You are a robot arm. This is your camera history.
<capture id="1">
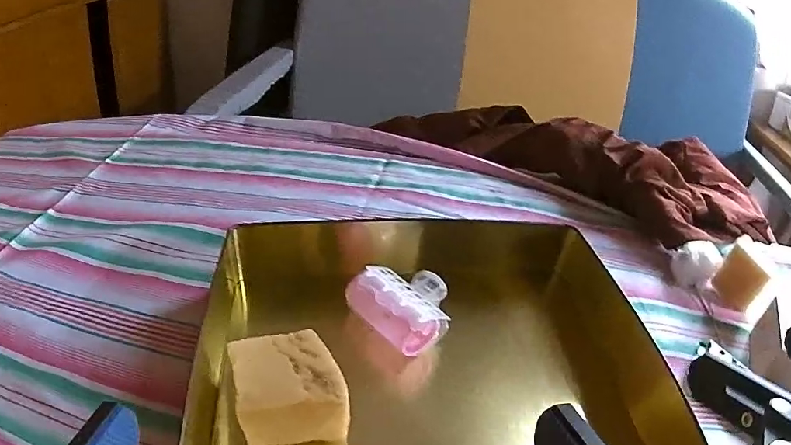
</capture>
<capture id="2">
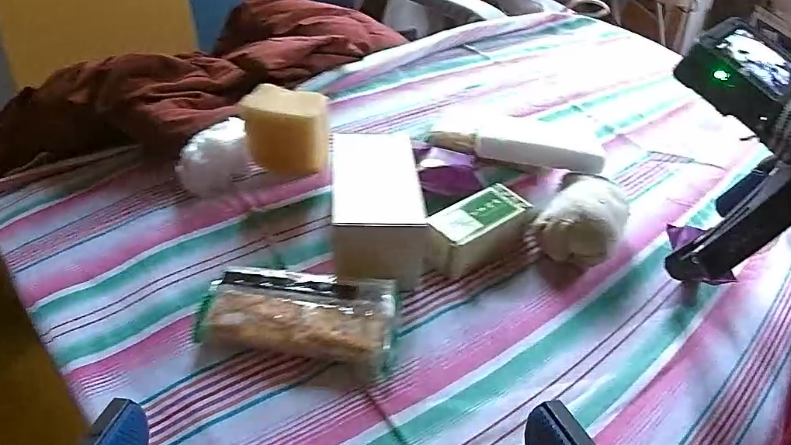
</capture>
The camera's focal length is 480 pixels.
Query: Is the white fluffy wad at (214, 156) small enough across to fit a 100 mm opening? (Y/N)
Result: Y
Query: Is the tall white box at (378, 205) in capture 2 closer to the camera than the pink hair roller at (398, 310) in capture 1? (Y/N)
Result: Y
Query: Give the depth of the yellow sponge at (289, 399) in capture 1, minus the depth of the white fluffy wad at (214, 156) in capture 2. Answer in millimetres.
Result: -91 mm
